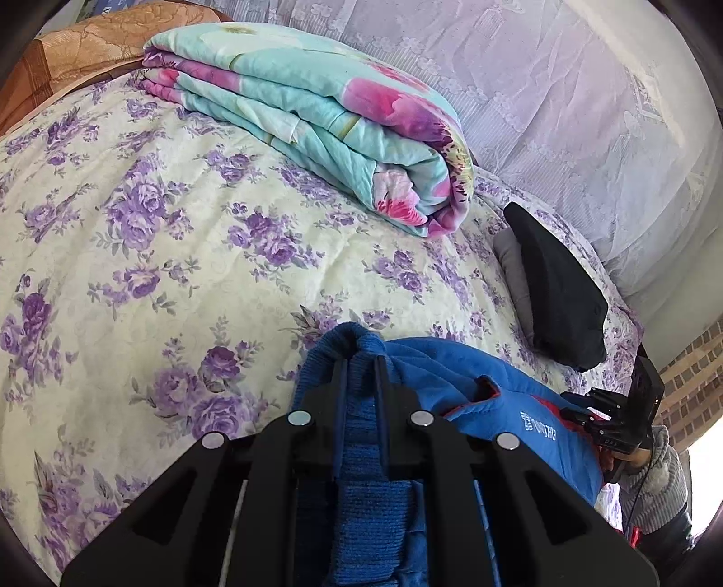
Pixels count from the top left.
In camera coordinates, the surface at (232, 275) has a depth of 13.3 cm.
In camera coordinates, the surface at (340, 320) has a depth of 15.6 cm.
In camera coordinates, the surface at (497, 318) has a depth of 28.7 cm.
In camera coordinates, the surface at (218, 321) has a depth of 11.6 cm.
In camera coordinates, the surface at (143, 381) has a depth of 8.2 cm.
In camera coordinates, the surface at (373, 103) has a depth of 20.0 cm.
